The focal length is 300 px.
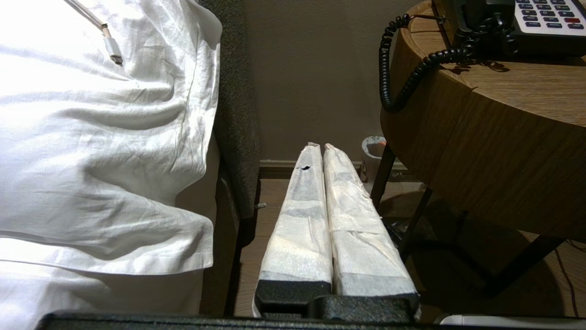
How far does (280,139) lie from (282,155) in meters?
0.079

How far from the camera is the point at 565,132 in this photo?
278 millimetres

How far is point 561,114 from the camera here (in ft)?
0.923

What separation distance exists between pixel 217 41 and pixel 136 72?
121 millimetres

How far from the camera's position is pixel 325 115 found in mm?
869

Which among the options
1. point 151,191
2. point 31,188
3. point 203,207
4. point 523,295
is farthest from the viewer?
point 523,295

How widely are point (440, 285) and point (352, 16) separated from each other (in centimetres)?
70.7

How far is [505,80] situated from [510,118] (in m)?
0.060

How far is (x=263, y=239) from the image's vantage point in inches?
35.56

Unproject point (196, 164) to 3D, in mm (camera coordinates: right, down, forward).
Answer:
(-114, -6, 333)

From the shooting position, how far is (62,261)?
0.731 feet

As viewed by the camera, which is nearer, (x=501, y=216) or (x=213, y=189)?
(x=501, y=216)

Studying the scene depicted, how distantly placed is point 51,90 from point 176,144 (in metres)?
0.113

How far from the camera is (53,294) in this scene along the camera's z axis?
216 mm

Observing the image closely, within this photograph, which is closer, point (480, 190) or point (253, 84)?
point (480, 190)

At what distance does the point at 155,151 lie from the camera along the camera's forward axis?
0.934 feet

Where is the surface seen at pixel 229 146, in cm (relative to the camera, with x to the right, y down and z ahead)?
(-13.6, -4.8, 59.4)

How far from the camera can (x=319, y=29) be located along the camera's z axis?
0.675 metres

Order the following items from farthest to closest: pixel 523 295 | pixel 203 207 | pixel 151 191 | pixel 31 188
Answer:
pixel 523 295
pixel 203 207
pixel 151 191
pixel 31 188

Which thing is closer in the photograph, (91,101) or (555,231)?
(91,101)

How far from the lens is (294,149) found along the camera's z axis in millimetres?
976

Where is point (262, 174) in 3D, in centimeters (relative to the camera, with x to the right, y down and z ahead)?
(-12.2, 1.7, 105.7)

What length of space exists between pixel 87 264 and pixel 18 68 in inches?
6.70
